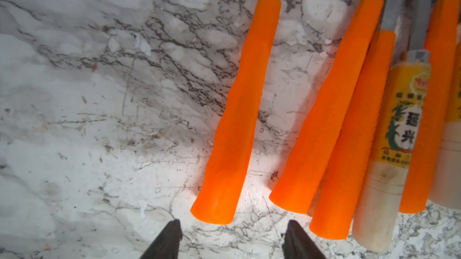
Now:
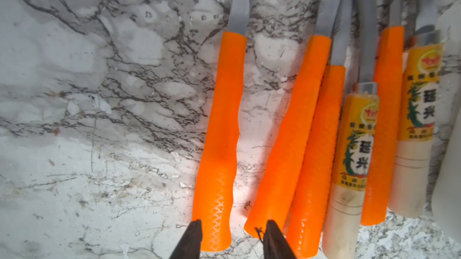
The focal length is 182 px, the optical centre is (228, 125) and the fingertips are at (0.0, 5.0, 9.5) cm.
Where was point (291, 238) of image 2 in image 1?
[320, 215]
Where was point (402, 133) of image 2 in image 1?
[451, 114]
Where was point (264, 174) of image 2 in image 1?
[296, 143]
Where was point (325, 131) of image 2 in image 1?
[369, 99]
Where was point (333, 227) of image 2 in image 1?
[369, 207]
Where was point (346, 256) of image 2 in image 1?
[382, 241]
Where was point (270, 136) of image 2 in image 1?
[306, 102]
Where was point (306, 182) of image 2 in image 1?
[343, 154]
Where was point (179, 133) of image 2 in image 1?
[215, 86]
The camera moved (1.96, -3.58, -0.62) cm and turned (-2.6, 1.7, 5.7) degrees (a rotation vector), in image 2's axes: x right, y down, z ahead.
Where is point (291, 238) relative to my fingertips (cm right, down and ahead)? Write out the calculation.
Match in image 1: (320, 215)
Lens distortion: small
With the camera's turn undone = (320, 215) rotated by (2.6, -1.7, -5.7) degrees = (319, 195)
Parallax in y = 195 - 238 = -43 px
Pixels from centre = 195 - 125 = 70 px
Depth = (focal length · move down - pixels from centre · move ahead) / parallax = (182 · (-3.58) - 70 · (-0.62)) / (-43) = (-651.56 - (-43.4)) / (-43) = -608.16 / (-43) = 14.1 cm
Right of the camera ≈ 4.9 cm
Down from the camera ≈ 8.1 cm
From the fingertips = (right, down, depth) - fingertips = (4.9, 8.1, 14.1) - (0.0, 5.0, 9.5) = (4.9, 3.1, 4.6) cm
Would the fingertips close on that exact spot? no
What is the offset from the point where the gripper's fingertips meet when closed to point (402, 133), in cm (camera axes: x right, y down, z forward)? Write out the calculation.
Match in image 1: (451, 114)
Lens distortion: small
With the camera's turn undone = (451, 114) rotated by (2.6, -1.7, -5.7) degrees = (437, 85)
Parallax in y = 85 - 133 = -48 px
Pixels from centre = 85 - 125 = -40 px
Depth = (focal length · move down - pixels from centre · move ahead) / parallax = (182 · (-3.58) - (-40) · (-0.62)) / (-48) = (-651.56 - 24.8) / (-48) = -676.36 / (-48) = 14.1 cm
Right of the camera = (x - centre x) · depth / focal length = (402 - 228) · 14.1 / 182 = 13.5 cm
Down from the camera = (y - centre y) · depth / focal length = (133 - 125) · 14.1 / 182 = 0.6 cm
From the fingertips = (right, down, depth) - fingertips = (13.5, 0.6, 14.1) - (0.0, 5.0, 9.5) = (13.5, -4.4, 4.6) cm
Would the fingertips close on that exact spot? no
